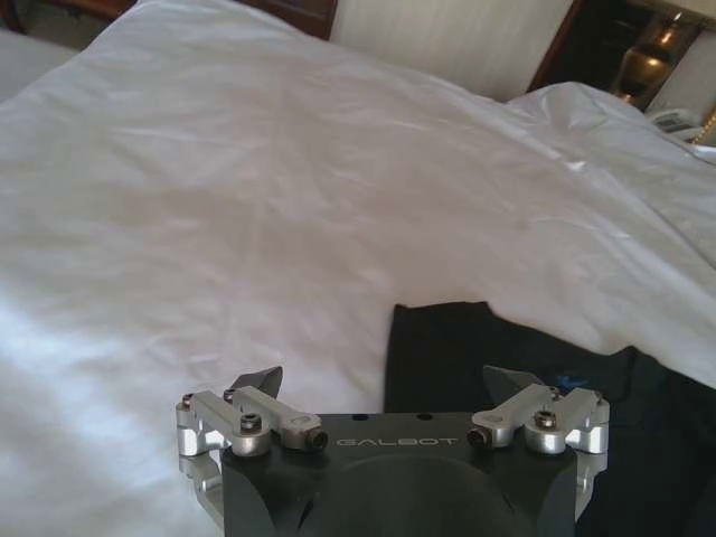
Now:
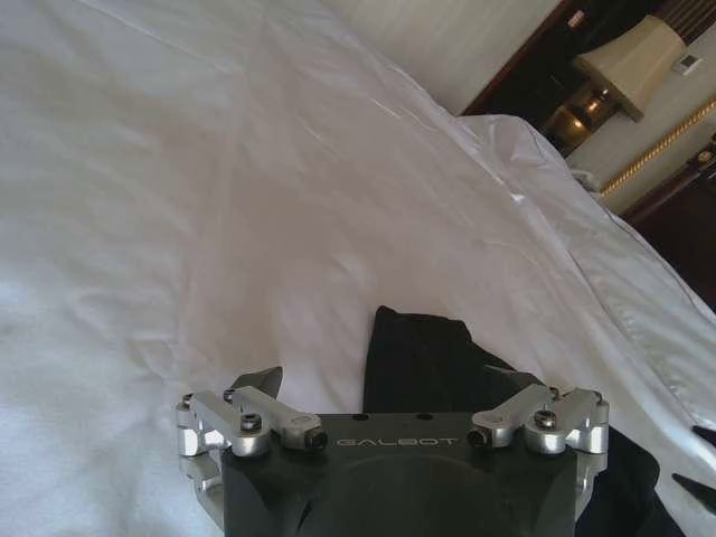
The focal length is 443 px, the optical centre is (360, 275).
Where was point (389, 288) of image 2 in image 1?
[411, 287]
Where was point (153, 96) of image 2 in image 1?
[196, 187]
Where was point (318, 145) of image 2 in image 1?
[339, 182]
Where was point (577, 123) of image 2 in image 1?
[652, 61]
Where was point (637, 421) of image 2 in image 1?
out of view
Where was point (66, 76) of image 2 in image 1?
[134, 194]
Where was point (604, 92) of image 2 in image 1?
[676, 18]
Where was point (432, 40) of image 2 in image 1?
[476, 32]
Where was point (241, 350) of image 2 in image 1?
[271, 358]
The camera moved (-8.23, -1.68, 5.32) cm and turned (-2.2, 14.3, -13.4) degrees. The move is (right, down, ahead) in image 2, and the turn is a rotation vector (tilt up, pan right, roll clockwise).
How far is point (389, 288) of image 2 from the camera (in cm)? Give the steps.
Same point in image 1: (411, 287)
Lens distortion: small
With the camera's turn undone = (411, 287) rotated by (2.2, -14.3, 13.4) degrees = (299, 269)
Parallax in x = 299 - 389 = -90 px
Pixels from centre = 299 - 360 = -61 px
Depth = (focal length · move right - pixels from centre · move ahead) / parallax = (443 · (-8.23) - (-61) · 5.32) / (-90) = (-3645.89 - (-324.52)) / (-90) = -3321.37 / (-90) = 36.9 cm
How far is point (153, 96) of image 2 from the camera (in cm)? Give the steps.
Same point in image 1: (196, 187)
Lens distortion: small
With the camera's turn undone = (196, 187) rotated by (2.2, -14.3, 13.4) degrees = (85, 101)
Parallax in x = 85 - 153 = -68 px
Pixels from centre = 85 - 360 = -275 px
Depth = (focal length · move right - pixels from centre · move ahead) / parallax = (443 · (-8.23) - (-275) · 5.32) / (-68) = (-3645.89 - (-1463)) / (-68) = -2182.89 / (-68) = 32.1 cm
